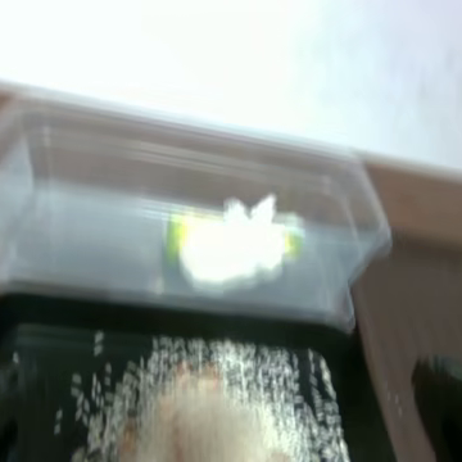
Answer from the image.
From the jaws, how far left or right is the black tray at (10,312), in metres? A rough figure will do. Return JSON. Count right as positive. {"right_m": -0.15}
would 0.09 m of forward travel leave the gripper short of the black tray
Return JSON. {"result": true}
